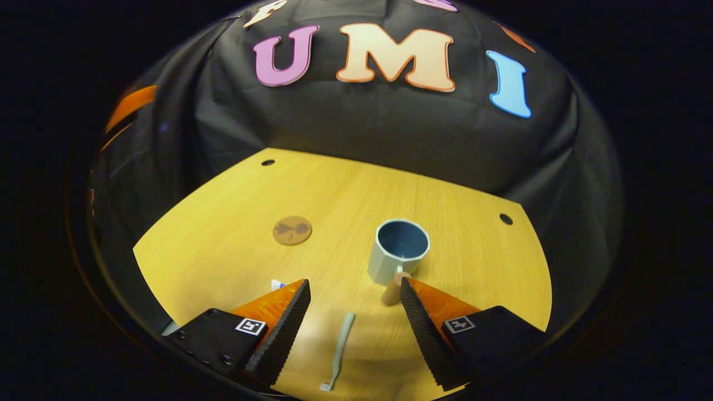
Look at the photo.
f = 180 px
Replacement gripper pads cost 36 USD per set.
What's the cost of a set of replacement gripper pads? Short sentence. A set costs 36 USD.
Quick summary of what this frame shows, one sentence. A fisheye gripper view of a yellowish wooden tabletop with a mug, a toothbrush and a coaster-like piece on it, and colored letters on dark fabric behind.
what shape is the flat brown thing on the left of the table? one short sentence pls It's round, like a disc.
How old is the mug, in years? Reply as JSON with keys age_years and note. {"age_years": null, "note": "can't tell the mug's age from a photo"}
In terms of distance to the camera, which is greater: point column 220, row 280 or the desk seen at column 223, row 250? the desk seen at column 223, row 250
